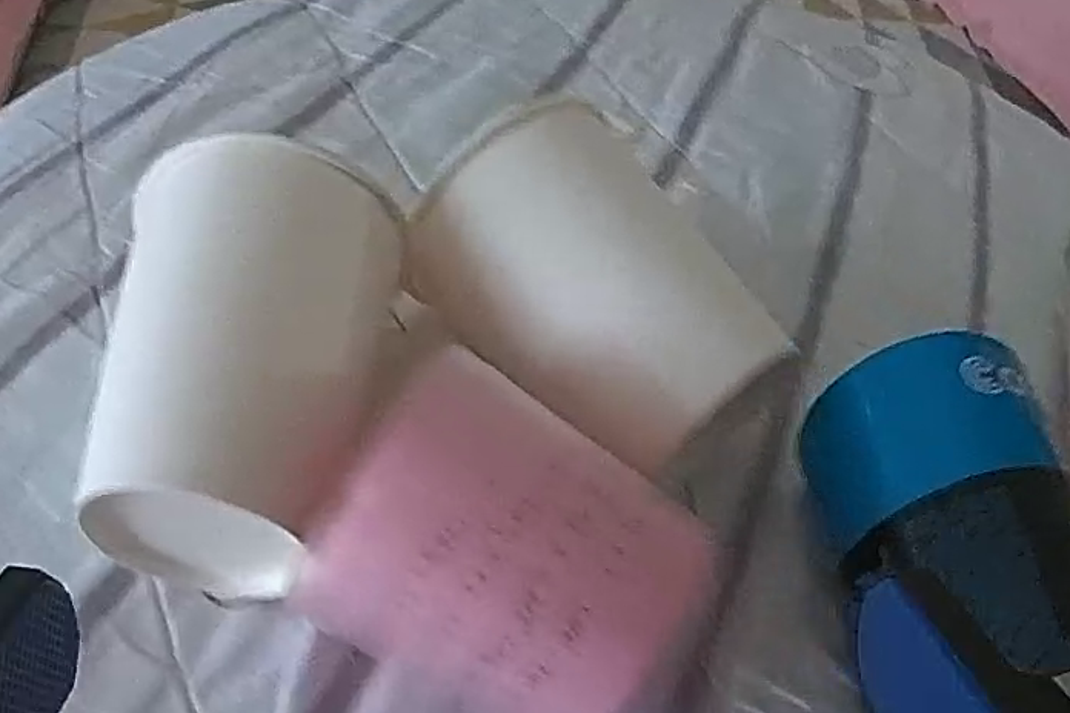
Query: how wide would u say the pink cup at pixel x=486, y=549 is
A: 6.3 centimetres B: 3.5 centimetres
Result: A
Query: The blue-and-black CoolTowel cup at pixel x=930, y=458 to the pink cup at pixel x=486, y=549, how far?
A: 3.9 centimetres B: 6.2 centimetres C: 9.8 centimetres
Result: C
